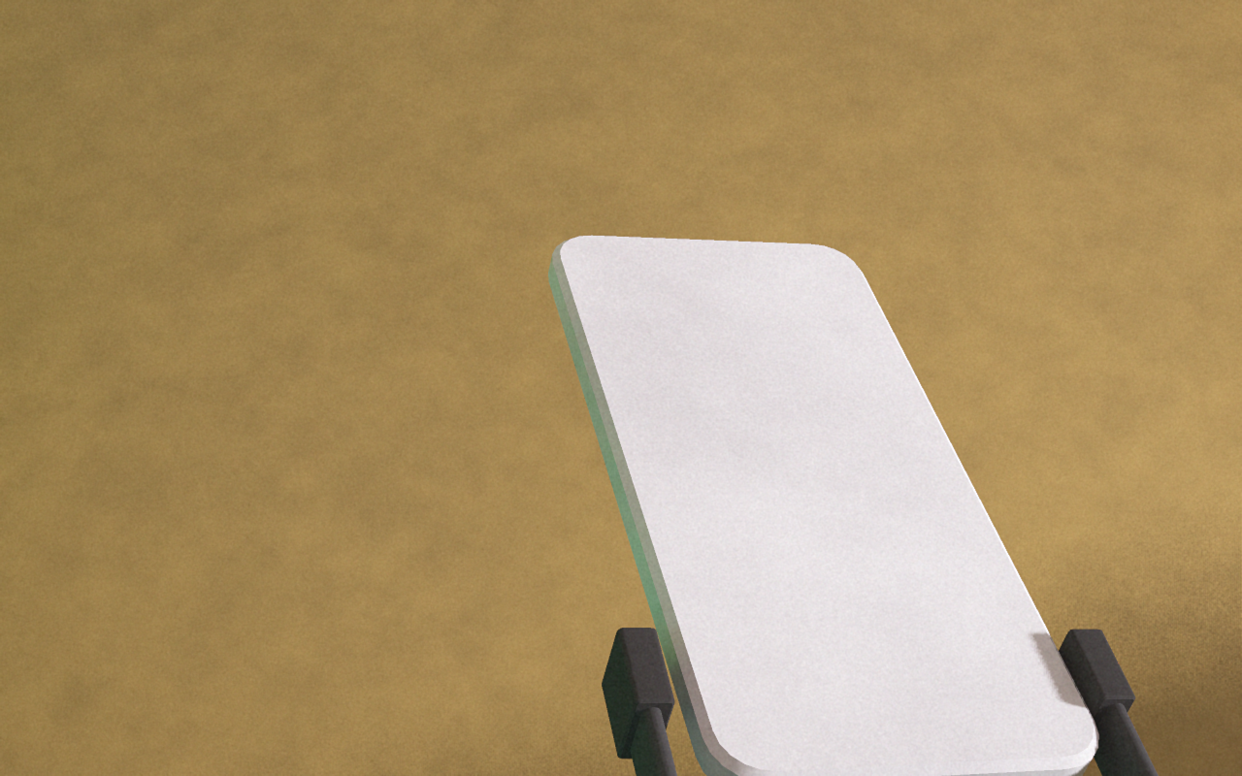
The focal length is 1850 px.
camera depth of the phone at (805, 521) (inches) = 13.8
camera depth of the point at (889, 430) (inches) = 14.8
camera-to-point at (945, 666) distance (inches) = 12.9
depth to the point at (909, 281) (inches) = 70.6
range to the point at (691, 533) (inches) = 13.4
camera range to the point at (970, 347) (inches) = 68.6
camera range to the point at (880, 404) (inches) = 15.1
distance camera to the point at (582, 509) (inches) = 64.4
